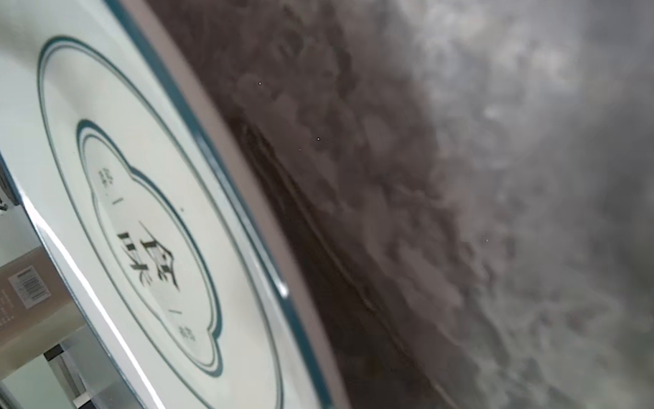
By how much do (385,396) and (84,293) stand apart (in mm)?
128

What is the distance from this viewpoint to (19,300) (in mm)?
244

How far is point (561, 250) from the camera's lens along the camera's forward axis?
0.176ft

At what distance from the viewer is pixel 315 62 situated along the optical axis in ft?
0.22

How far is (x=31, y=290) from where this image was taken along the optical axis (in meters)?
0.25

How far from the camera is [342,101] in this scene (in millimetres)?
66

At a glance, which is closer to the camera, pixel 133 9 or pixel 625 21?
pixel 625 21

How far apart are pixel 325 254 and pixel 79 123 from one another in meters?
0.07

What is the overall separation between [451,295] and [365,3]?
0.04m

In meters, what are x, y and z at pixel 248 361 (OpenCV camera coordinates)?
(-0.016, 0.029, 0.093)

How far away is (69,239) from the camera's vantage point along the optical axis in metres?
0.15

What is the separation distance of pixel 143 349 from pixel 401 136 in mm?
118

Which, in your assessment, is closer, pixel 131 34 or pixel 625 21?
pixel 625 21

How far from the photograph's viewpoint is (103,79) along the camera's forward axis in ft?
0.30

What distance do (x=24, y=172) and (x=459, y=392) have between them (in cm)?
15.1

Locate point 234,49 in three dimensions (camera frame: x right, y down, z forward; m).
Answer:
(-0.015, -0.022, 0.077)

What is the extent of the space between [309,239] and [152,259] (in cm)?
4.8

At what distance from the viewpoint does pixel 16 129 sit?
140 mm

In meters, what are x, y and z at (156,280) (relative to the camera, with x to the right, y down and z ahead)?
(-0.044, 0.018, 0.117)

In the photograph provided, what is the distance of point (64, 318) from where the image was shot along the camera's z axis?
26.0 cm
